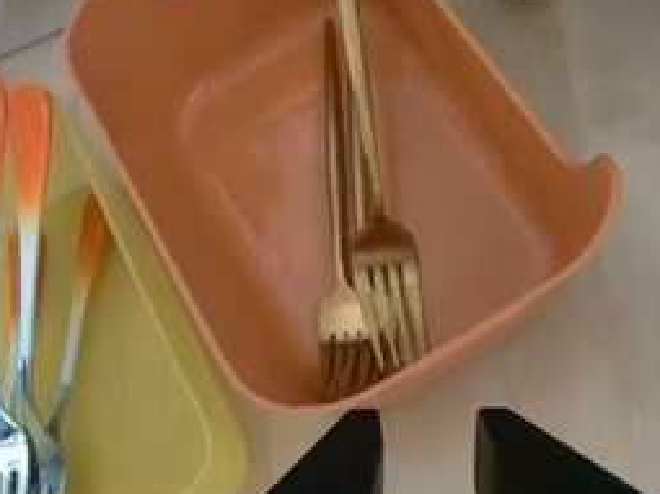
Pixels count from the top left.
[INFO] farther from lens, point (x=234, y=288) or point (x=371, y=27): point (x=371, y=27)
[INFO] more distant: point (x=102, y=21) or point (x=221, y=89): point (x=221, y=89)
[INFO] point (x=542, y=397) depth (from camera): 32.6 centimeters
